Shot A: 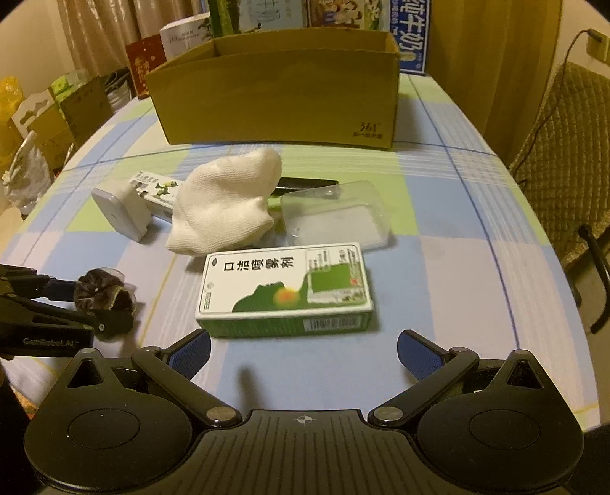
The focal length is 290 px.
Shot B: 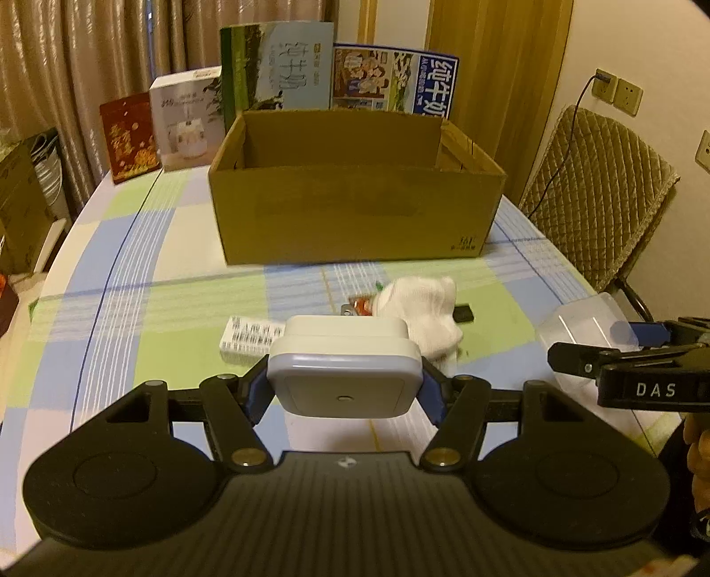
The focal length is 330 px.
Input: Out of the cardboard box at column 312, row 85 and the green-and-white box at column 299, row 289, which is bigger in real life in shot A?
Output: The cardboard box.
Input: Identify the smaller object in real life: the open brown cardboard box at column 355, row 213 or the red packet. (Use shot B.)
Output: The red packet.
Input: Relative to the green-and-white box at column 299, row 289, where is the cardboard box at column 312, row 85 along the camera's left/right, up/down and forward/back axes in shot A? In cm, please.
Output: 1.2 centimeters to the right, then 22.1 centimeters up, then 9.4 centimeters forward.
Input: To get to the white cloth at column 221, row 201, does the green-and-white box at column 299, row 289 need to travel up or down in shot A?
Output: Up.
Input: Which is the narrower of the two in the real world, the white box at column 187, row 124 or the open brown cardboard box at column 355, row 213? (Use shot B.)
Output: The white box.
